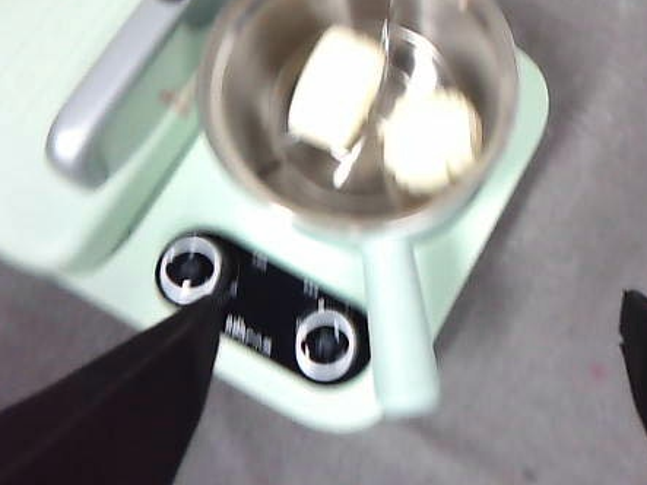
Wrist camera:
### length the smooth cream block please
End to end, the smooth cream block spans about 6.2 cm.

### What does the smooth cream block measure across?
The physical width of the smooth cream block comes out to 3.9 cm.

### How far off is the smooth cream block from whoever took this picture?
The z-distance from the camera to the smooth cream block is 33.1 cm.

